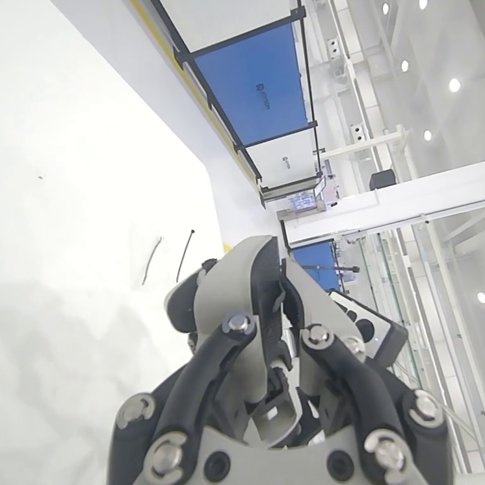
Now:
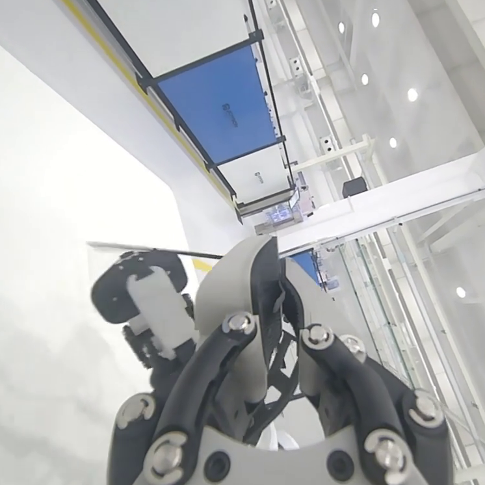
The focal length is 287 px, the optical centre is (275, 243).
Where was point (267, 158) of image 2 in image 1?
[297, 143]
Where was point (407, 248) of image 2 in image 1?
[431, 247]
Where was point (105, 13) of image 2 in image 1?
out of view
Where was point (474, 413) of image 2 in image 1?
[481, 420]
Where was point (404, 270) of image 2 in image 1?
[425, 269]
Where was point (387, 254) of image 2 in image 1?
[408, 251]
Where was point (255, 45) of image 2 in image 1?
[295, 23]
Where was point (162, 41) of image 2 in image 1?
[201, 15]
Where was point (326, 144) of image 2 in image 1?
[357, 132]
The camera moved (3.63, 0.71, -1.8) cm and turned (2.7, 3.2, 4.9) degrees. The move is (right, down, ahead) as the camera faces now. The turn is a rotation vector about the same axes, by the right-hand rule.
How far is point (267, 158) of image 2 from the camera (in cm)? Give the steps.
Match in image 1: (297, 143)
Lens distortion: small
Corrected for the turn = (297, 143) rotated by (-2.7, -3.2, -4.9) degrees = (273, 157)
Parallax in x = 273 - 267 = 6 px, too small to triangulate
Depth ≈ 256.2 cm
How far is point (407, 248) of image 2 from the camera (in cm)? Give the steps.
Match in image 1: (431, 247)
Lens distortion: small
Corrected for the turn = (431, 247) rotated by (-2.7, -3.2, -4.9) degrees = (411, 248)
Parallax in x = 411 - 407 = 4 px, too small to triangulate
Depth ≈ 441.5 cm
